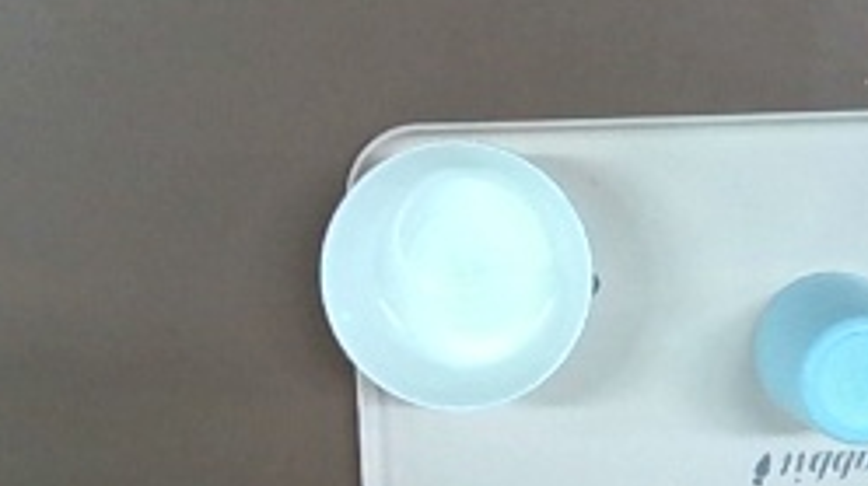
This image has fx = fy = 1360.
Tell me whether the light blue cup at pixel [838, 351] is left or right of the white bowl at pixel [456, 256] in the image.
right
For reaching the tray at pixel [649, 456], does the light blue cup go up or down in the picture?
down
In the wrist camera image, does the light blue cup need to be moved right or left to be at the tray at pixel [649, 456]?
left
In the picture, does the path from the white bowl at pixel [456, 256] to the tray at pixel [649, 456] go down or up?
down
Estimate the width of the white bowl at pixel [456, 256]: is it above 9 inches? Yes or no?
no
